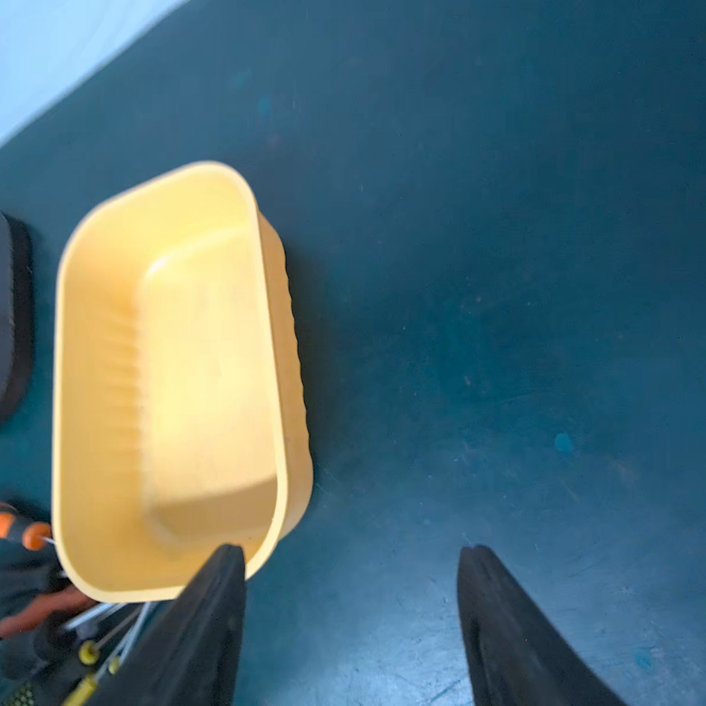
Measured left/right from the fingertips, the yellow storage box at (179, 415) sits one hundred twenty-four millimetres to the left.
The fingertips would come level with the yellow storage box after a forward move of one hundred ninety-four millimetres.
